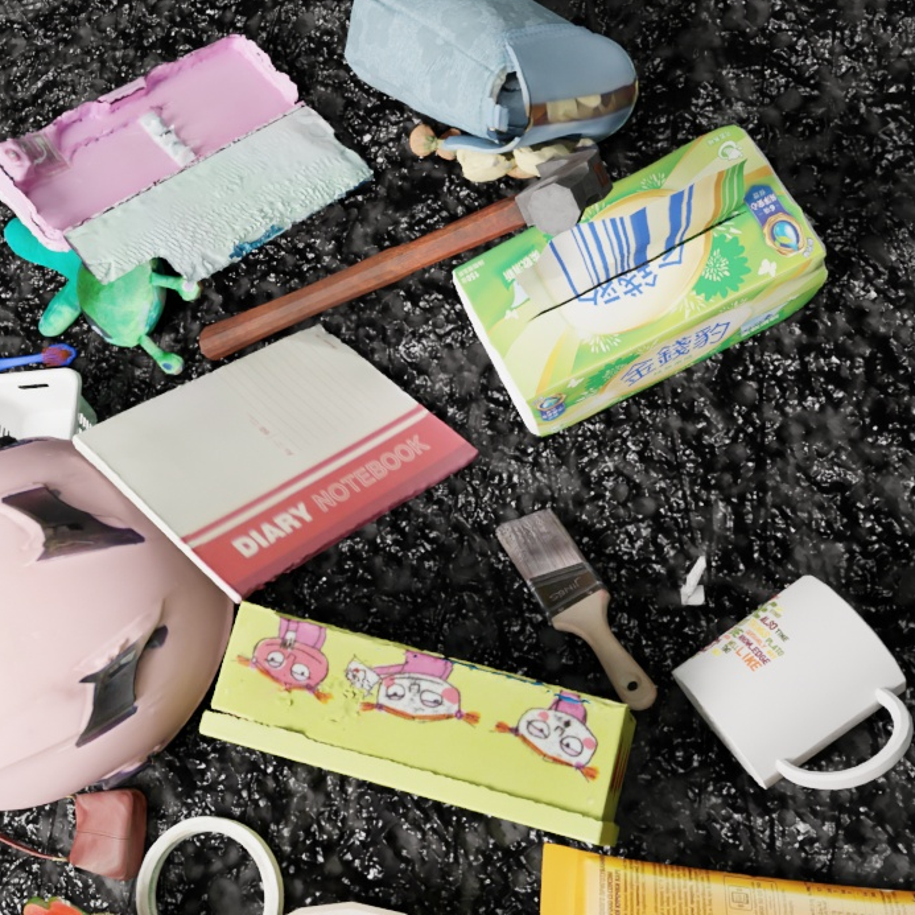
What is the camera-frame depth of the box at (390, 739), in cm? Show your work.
Edges: (220, 667), (623, 777)
True span across the line of sight: about 23.3 cm
Span in pixels = sqrt((623 - 220)^2 + (777 - 667)^2) = 418 px
Focal length: about 1210 px
Depth = focal length * true span / span in pixels = 1210 * 23.3 / 418 = 67.4 cm
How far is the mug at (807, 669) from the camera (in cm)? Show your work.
Edges: (753, 610), (878, 777)
True span across the line of sight: about 11.0 cm
Span in pixels = sqrt((878 - 753)^2 + (777 - 610)^2) = 209 px
Depth = focal length * true span / span in pixels = 1210 * 11.0 / 209 = 63.7 cm
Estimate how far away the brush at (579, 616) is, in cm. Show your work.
Edges: (522, 516), (643, 709)
True span across the line of sight: about 13.2 cm
Span in pixels = sqrt((643 - 522)^2 + (709 - 516)^2) = 228 px
Depth = focal length * true span / span in pixels = 1210 * 13.2 / 228 = 70.1 cm
